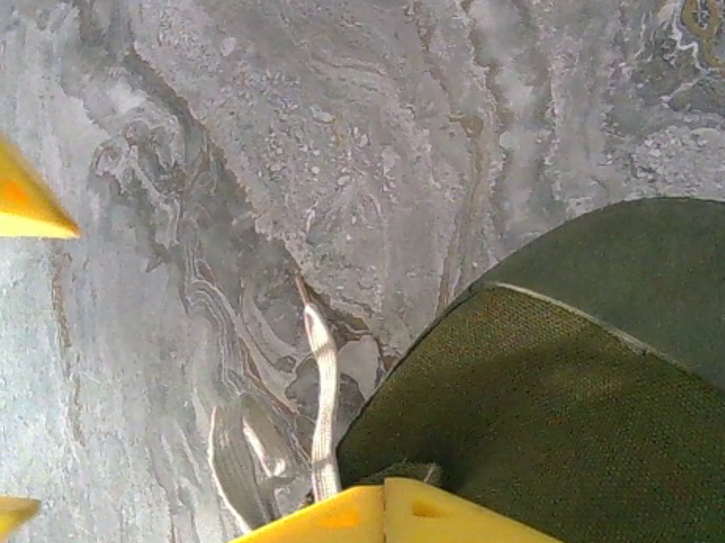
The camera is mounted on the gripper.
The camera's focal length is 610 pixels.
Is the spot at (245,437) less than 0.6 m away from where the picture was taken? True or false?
True
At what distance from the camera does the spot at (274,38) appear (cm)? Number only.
28.4
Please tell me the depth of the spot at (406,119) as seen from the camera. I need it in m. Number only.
0.228
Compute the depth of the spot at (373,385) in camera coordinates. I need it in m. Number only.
0.209
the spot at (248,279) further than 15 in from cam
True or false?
False
